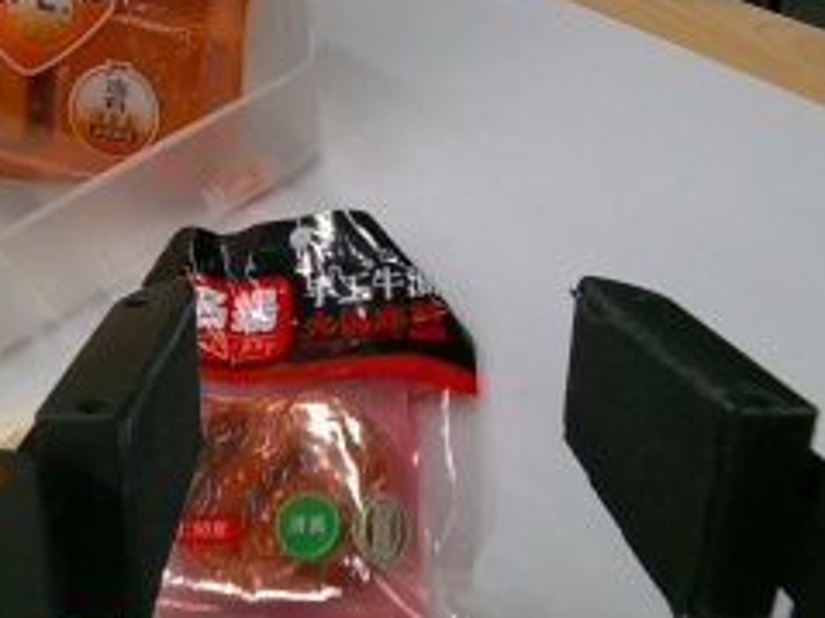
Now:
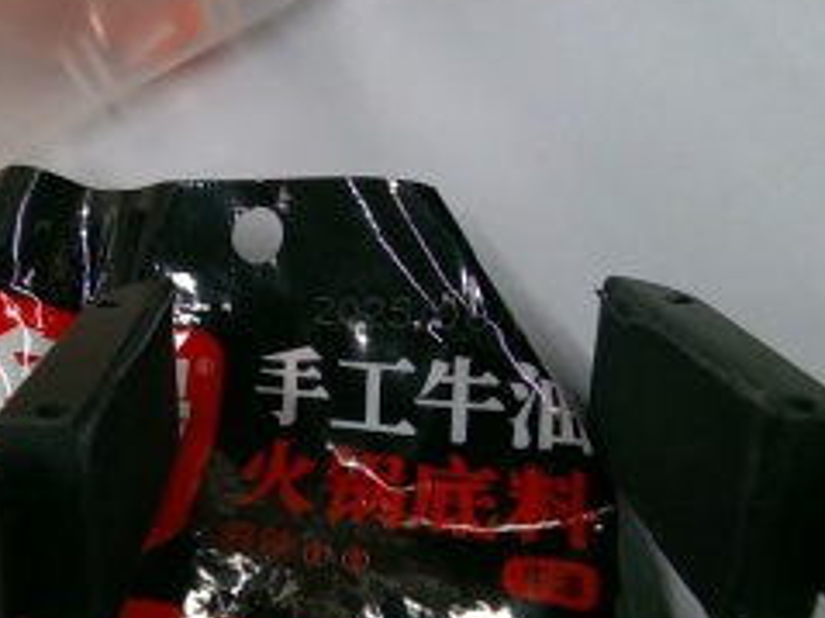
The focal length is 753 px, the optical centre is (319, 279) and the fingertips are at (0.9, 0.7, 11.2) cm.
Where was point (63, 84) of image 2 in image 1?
[204, 206]
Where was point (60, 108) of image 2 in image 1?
[199, 217]
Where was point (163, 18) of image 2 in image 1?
[246, 176]
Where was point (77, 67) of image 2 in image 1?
[212, 196]
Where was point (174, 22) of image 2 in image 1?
[250, 177]
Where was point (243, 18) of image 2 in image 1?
[280, 174]
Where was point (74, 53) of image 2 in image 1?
[210, 190]
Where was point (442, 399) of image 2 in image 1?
[380, 283]
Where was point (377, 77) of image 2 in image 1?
[341, 193]
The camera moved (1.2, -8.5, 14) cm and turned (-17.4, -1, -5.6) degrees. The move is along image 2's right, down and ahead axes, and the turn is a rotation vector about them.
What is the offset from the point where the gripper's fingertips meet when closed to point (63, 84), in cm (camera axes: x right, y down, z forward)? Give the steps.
In image 1: (204, 206)
Lens distortion: small
Without the rotation = (204, 206) rotated by (17.4, 1, 5.6) degrees = (229, -50)
Parallax in x = 229 - 63 = 166 px
Pixels from centre = 229 - 319 = -90 px
Depth = (focal length × move right - pixels from centre × move ahead) / parallax = (753 × 1.2 - (-90) × 14) / 166 = (903.6 - (-1260)) / 166 = 2163.6 / 166 = 13.0 cm
Right of the camera = (x - centre x) × depth / focal length = (63 - 319) × 13.0 / 753 = -4.4 cm
Down from the camera = (y - centre y) × depth / focal length = (84 - 279) × 13.0 / 753 = -3.4 cm
Offset = (right, down, depth) - fingertips = (-4.4, -3.4, 13.0) - (0.9, 0.7, 11.2) = (-5.3, -4.1, 1.8) cm
Between the fingers? no
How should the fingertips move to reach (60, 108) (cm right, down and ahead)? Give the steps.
In image 1: (199, 217)
Lens distortion: small
Without the rotation = (199, 217) rotated by (17.4, 1, 5.6) degrees = (223, -38)
Parallax in x = 223 - 60 = 163 px
Pixels from centre = 223 - 319 = -96 px
Depth = (focal length × move right - pixels from centre × move ahead) / parallax = (753 × 1.2 - (-96) × 14) / 163 = (903.6 - (-1344)) / 163 = 2247.6 / 163 = 13.8 cm
Right of the camera = (x - centre x) × depth / focal length = (60 - 319) × 13.8 / 753 = -4.7 cm
Down from the camera = (y - centre y) × depth / focal length = (108 - 279) × 13.8 / 753 = -3.1 cm
Offset = (right, down, depth) - fingertips = (-4.7, -3.1, 13.8) - (0.9, 0.7, 11.2) = (-5.6, -3.8, 2.6) cm
Between the fingers? no
